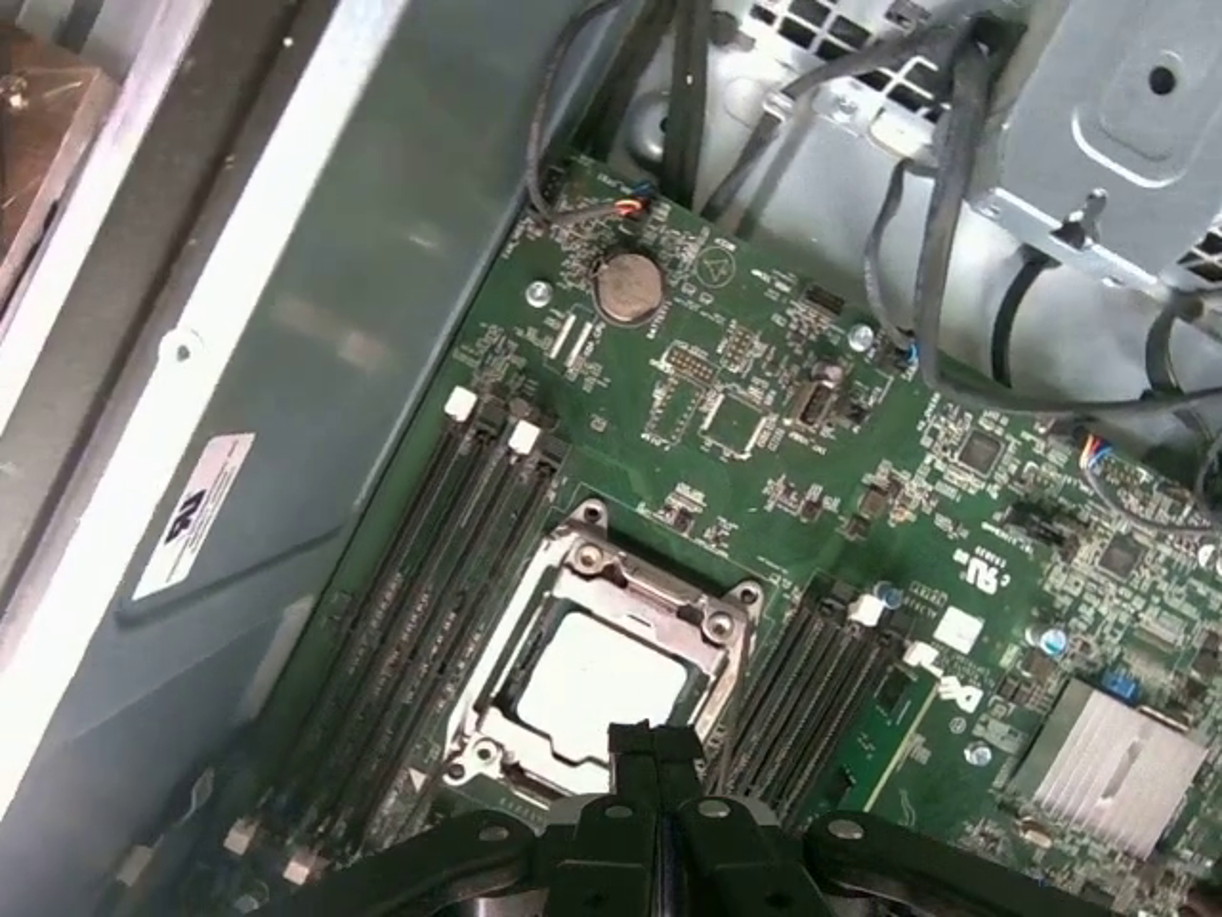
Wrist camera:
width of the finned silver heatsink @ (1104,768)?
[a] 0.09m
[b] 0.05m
b
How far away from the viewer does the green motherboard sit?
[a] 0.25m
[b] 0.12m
a
